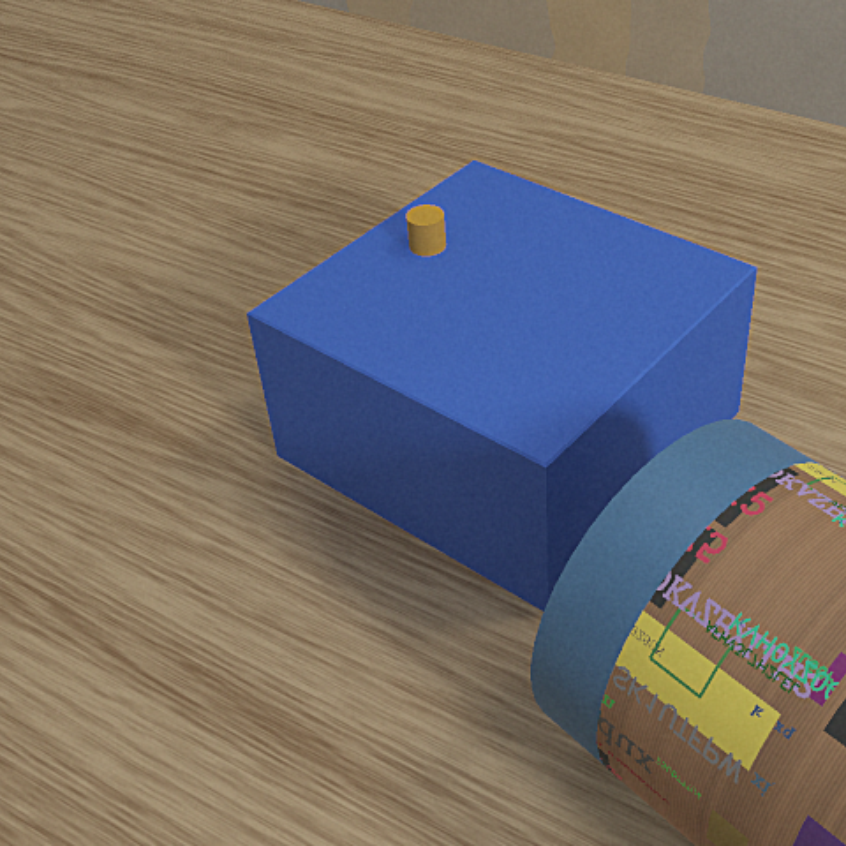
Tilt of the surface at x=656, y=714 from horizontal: 68°
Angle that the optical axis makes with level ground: 42°
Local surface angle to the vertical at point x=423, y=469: 0°
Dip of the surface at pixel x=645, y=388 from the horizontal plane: 90°
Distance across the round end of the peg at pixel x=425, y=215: 0.8 cm
